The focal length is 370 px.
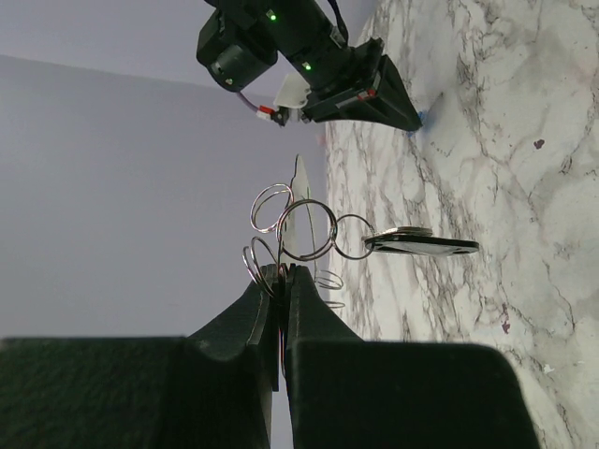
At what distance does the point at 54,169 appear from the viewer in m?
0.752

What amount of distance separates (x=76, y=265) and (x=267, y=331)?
2.477ft

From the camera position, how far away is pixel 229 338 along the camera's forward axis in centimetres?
7.6

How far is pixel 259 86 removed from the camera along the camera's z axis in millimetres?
914

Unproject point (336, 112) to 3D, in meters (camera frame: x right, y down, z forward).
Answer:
(0.039, -0.135, 0.424)

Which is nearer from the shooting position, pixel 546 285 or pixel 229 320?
pixel 229 320

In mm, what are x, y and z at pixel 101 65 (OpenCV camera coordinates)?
(-468, -379, 844)

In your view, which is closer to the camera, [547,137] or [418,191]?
[547,137]

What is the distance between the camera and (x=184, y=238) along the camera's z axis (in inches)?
30.56

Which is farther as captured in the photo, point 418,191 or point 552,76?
point 418,191

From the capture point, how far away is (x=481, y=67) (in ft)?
1.193

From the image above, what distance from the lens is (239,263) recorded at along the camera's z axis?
2.585ft

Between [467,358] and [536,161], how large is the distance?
12.44 inches

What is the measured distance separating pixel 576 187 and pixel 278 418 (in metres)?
0.652

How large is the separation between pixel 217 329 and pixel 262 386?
16 millimetres

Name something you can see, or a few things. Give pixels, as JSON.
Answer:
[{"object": "dark flat tag", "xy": [421, 245]}]

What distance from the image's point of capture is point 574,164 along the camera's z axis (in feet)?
0.846

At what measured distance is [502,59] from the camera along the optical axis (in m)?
0.337
